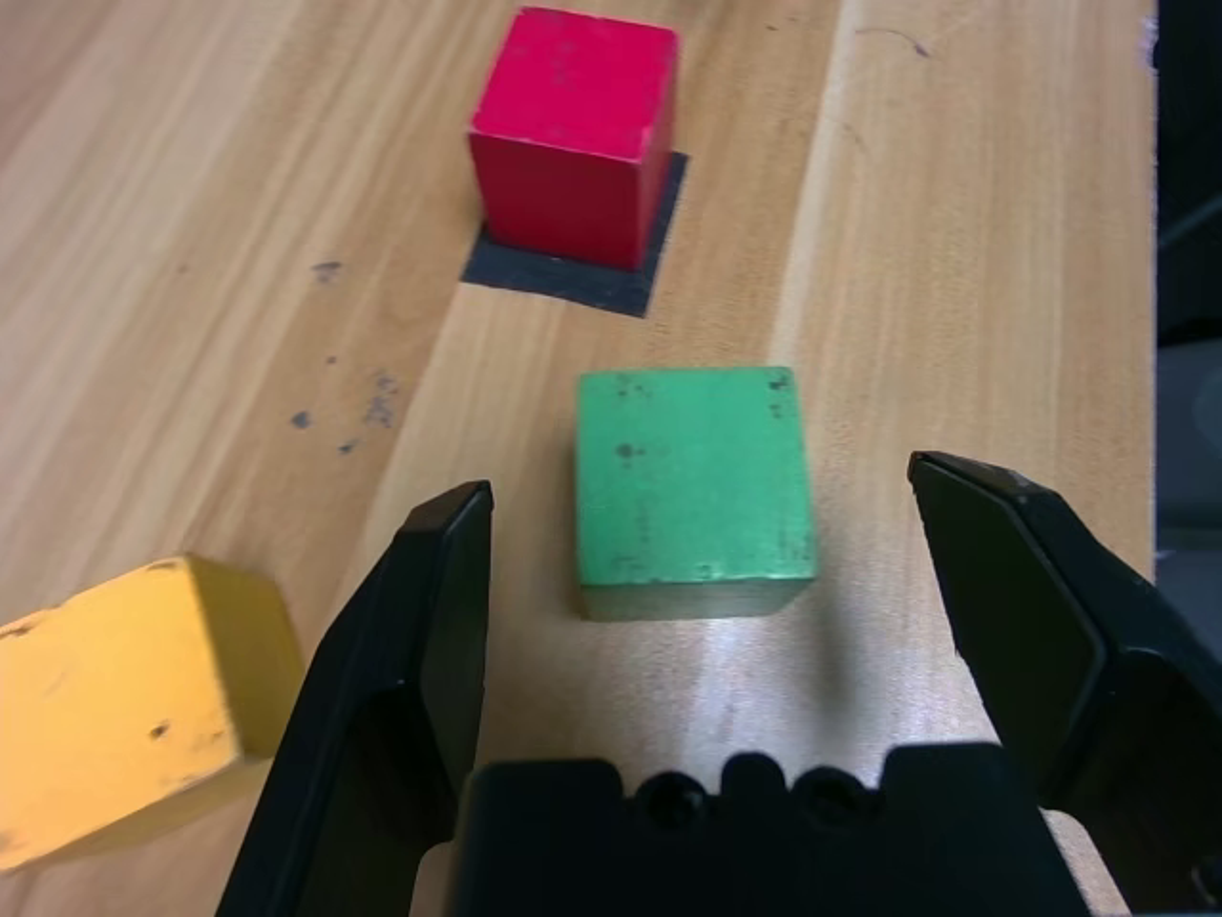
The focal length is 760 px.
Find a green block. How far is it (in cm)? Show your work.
Location: (694, 486)
Edge pixels: (577, 497), (809, 489)
Span in pixels = √((809 - 577)² + (497 - 489)²) = 232 px
True span ≈ 4.1 cm
Depth = focal length · true span / span in pixels = 760 · 4.1 / 232 = 13.4 cm
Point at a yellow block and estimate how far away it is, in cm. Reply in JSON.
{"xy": [149, 688], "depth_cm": 12.2}
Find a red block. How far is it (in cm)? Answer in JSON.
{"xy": [575, 115], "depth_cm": 16.3}
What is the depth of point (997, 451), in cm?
17.6
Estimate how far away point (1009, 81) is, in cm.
21.6
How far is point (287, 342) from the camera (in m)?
0.19
